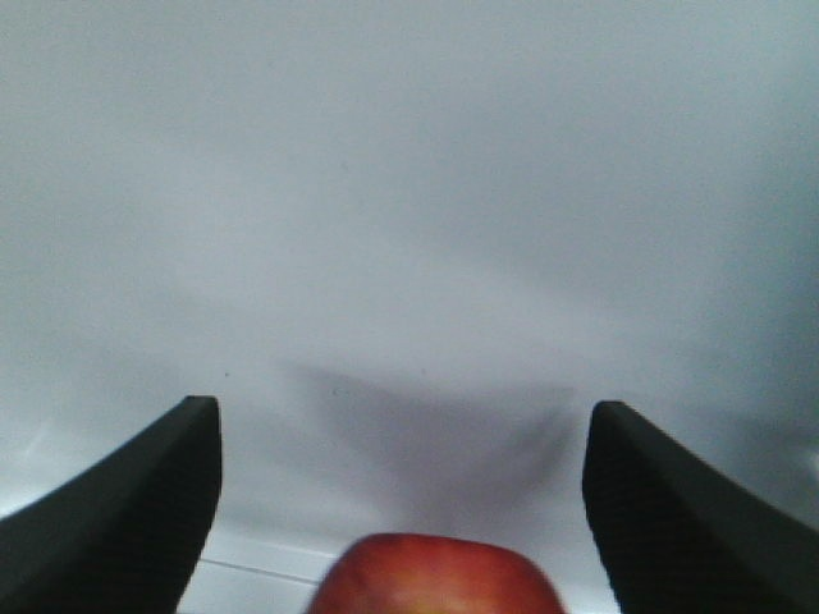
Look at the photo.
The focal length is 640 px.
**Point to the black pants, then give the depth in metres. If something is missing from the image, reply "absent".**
absent

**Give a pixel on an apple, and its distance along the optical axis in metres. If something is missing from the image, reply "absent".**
(435, 577), 0.148 m

